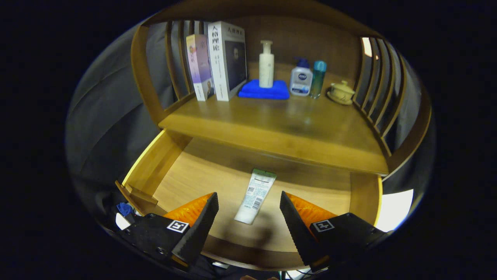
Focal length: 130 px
estimated 3D distance, the blue cloth located at (264, 90) to the white tube located at (255, 195): 29.0 cm.
depth to point (183, 114): 27.4 cm.
viewer distance to the teal bottle located at (318, 78): 27.0 cm.
distance camera to the wooden drawer located at (155, 163): 24.8 cm.
sensor-to-white tube located at (255, 195) distance: 22.8 cm.
point (196, 114) → the countertop located at (272, 124) length: 17.6 cm.
estimated depth of the lidded cup located at (341, 92): 27.3 cm.
point (340, 133) range from camera: 21.2 cm.
